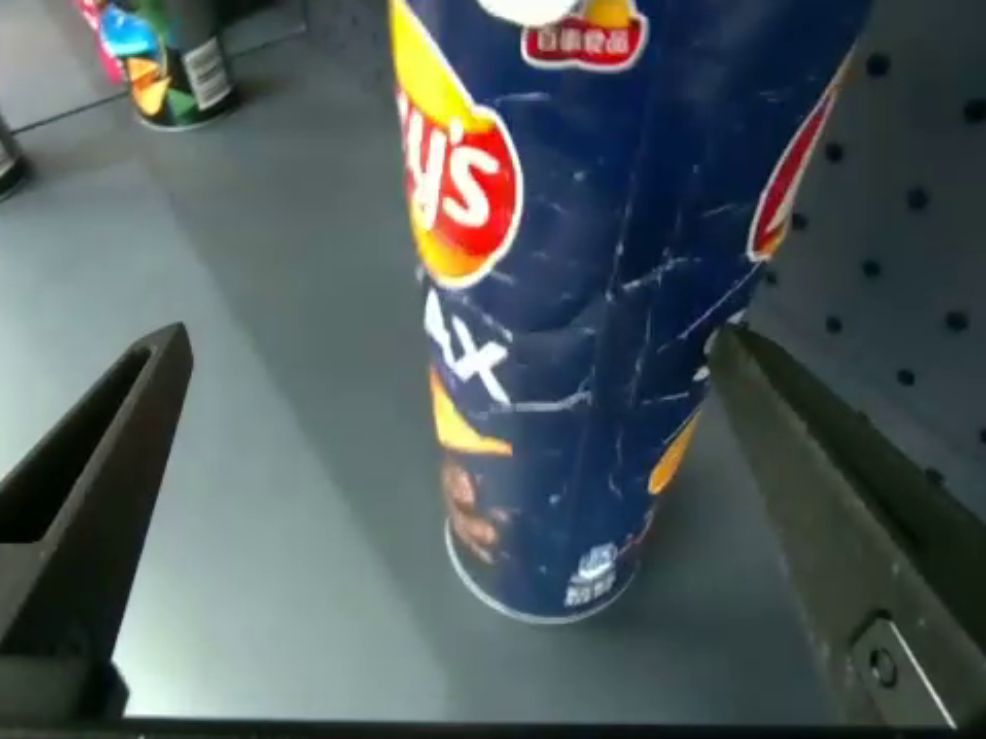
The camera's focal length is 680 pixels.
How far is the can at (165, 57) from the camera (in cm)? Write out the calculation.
Real span ≈ 5.7 cm
Endpoints: (124, 69), (219, 44)
Span in pixels = √((219 − 124)² + (69 − 44)²) = 98 px
Depth = focal length × real span ÷ span in pixels = 680 × 5.7 ÷ 98 = 39.6 cm
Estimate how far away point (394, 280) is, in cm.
33.0
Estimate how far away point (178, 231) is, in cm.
36.2
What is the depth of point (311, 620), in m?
0.230
